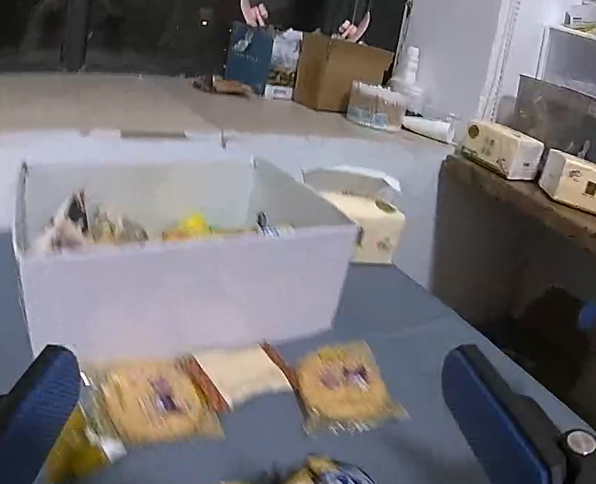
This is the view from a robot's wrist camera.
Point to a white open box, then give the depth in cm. (x=186, y=290), 32.6 centimeters
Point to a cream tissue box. (x=371, y=220)
